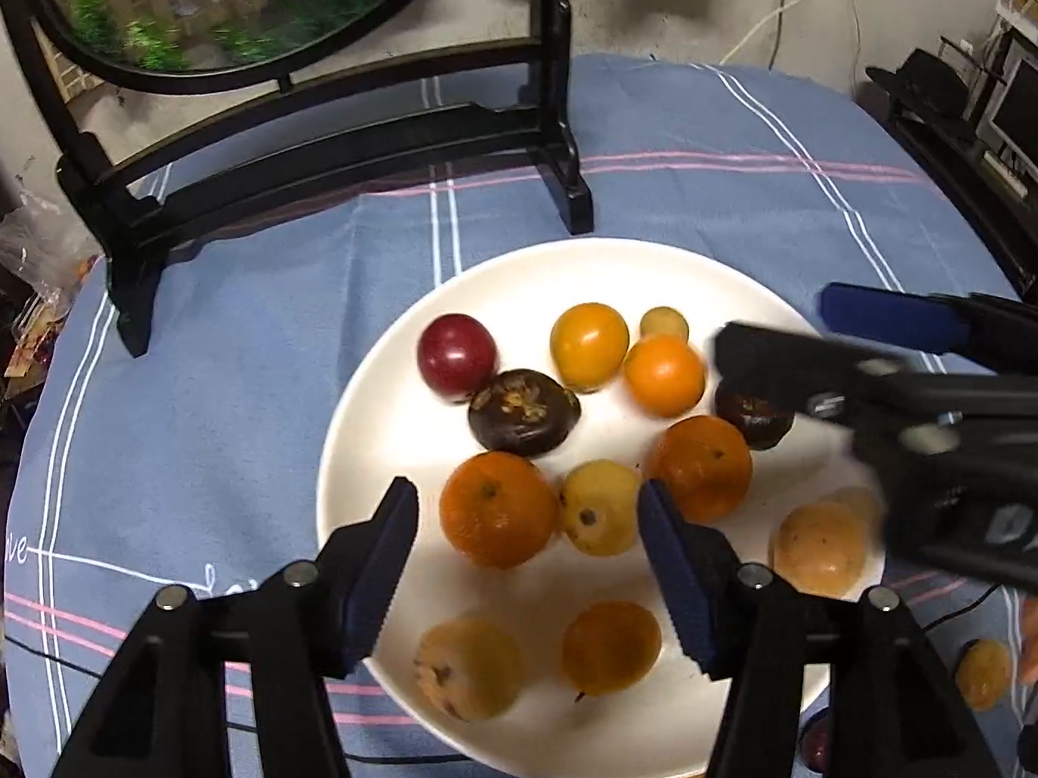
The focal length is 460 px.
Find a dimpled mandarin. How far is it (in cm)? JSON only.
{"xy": [500, 508], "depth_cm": 16.0}
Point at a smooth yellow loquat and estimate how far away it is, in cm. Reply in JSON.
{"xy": [598, 506], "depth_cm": 16.3}
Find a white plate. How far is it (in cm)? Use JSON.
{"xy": [374, 430], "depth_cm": 19.9}
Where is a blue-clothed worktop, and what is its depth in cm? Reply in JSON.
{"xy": [677, 134], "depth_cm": 33.6}
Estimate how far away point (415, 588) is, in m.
0.173
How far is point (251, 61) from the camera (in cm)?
19.7
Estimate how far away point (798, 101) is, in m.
0.380
